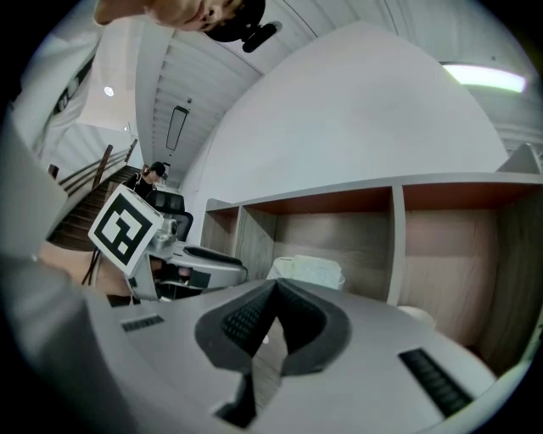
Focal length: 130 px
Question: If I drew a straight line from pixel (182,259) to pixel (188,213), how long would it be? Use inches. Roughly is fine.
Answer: roughly 44in

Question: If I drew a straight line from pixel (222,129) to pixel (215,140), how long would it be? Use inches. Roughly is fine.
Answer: roughly 8in

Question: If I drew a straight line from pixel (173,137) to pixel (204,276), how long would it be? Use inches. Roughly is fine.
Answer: roughly 99in

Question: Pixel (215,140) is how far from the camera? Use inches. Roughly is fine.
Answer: roughly 54in

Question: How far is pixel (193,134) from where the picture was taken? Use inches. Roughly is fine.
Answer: roughly 77in

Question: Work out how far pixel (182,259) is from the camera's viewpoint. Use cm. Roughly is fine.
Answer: roughly 12cm

